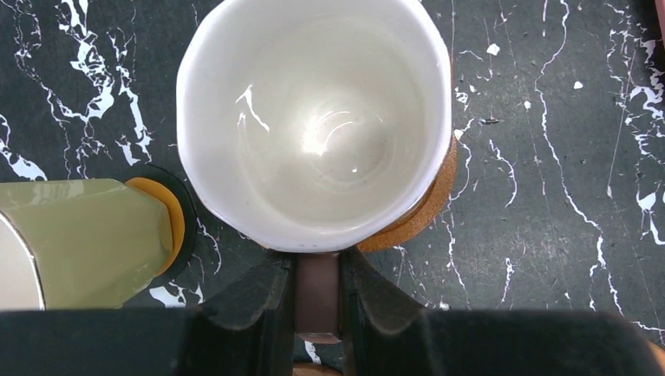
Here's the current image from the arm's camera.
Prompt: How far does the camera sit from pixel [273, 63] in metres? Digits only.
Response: 0.125

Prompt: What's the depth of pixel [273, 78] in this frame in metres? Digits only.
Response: 0.128

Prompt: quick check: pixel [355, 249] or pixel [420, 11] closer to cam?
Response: pixel [420, 11]

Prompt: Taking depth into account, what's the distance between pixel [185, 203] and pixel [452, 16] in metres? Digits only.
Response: 0.200

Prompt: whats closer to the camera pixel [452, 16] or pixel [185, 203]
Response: pixel [452, 16]

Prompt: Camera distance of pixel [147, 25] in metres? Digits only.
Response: 0.241

